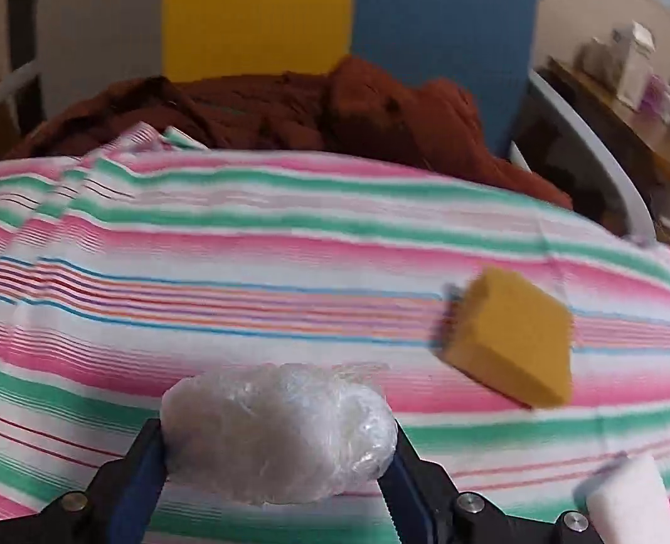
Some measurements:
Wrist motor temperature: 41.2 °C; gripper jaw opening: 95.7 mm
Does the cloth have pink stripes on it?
Yes, it does.

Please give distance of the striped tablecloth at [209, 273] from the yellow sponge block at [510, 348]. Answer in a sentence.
The actual distance between the striped tablecloth at [209, 273] and the yellow sponge block at [510, 348] is close to 16.7 cm.

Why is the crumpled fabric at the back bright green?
It's actually reddish-brown.

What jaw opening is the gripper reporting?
95.7 mm

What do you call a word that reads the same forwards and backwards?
It's called a palindrome.

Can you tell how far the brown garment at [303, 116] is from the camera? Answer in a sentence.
In camera coordinates, the brown garment at [303, 116] has a depth of 54.4 cm.

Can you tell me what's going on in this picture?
A gripper holds a bundle of clear plastic wrap above a striped cloth, with a yellowish block and a white object lying nearby and a heap of brown fabric behind.

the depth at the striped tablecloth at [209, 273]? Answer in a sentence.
From the lens, the striped tablecloth at [209, 273] is about 21.5 cm away.

